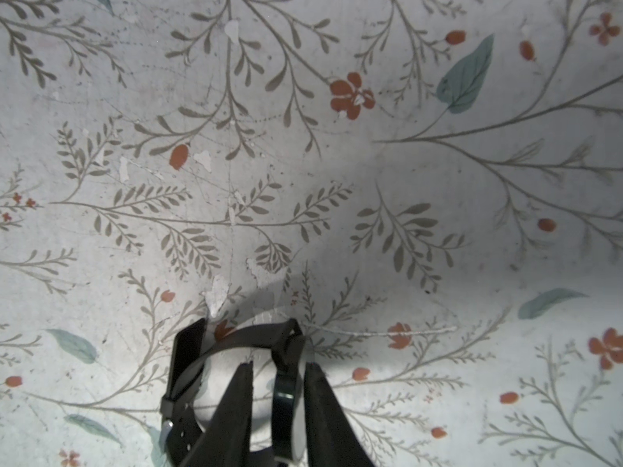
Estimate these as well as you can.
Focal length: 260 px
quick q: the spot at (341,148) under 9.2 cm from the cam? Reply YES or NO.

NO.

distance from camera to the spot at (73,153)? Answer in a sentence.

It's roughly 10.6 cm from the lens.

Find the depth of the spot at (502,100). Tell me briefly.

Roughly 12.5 cm.

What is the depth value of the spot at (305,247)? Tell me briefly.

Roughly 12.1 cm from the viewpoint.

